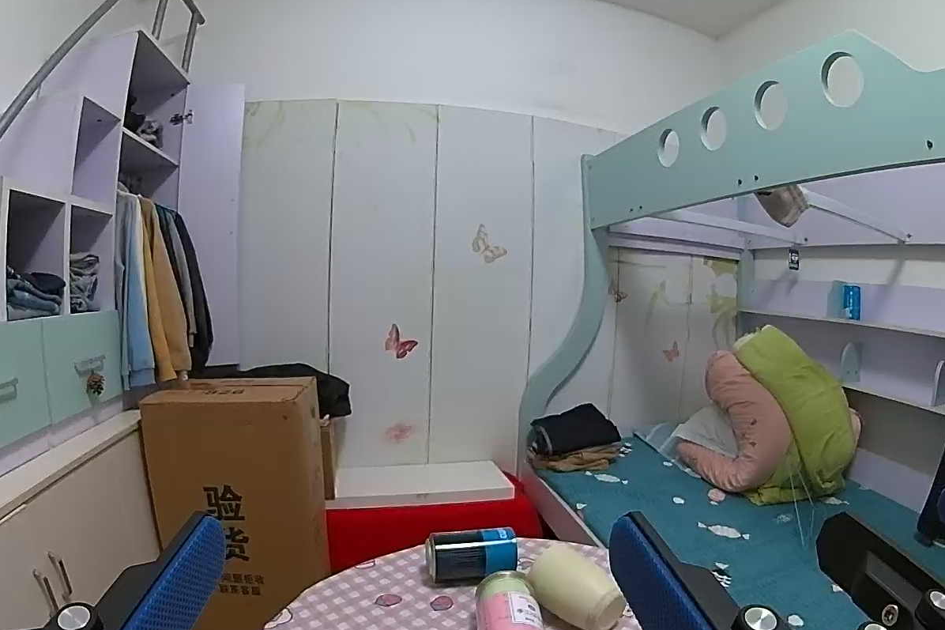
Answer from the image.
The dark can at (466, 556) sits 568mm from the camera.
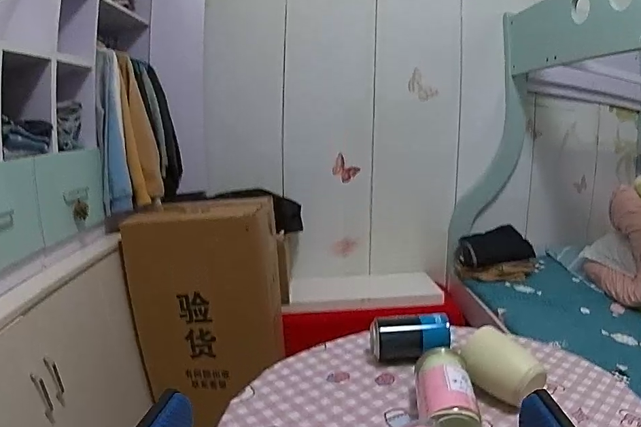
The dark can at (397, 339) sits 583mm from the camera.
